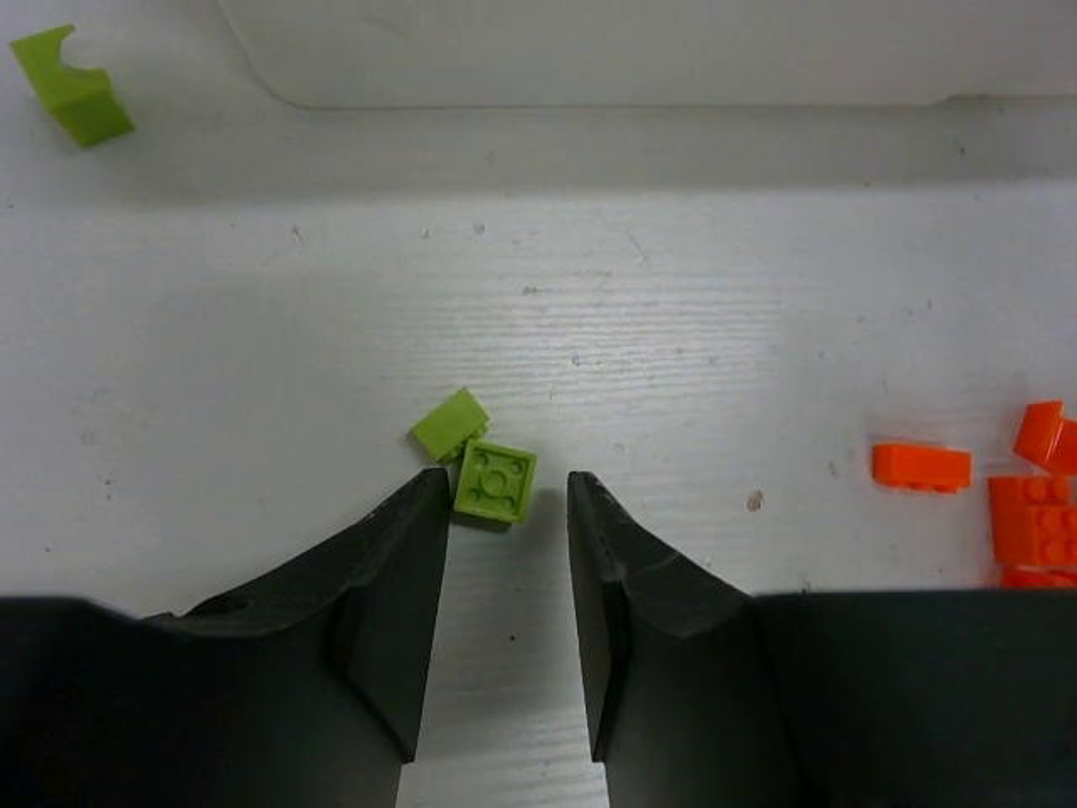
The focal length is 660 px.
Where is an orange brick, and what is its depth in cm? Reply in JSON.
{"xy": [911, 467], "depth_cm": 17.3}
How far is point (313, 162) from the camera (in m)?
0.158
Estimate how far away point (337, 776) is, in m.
0.074
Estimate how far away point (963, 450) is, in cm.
18.4
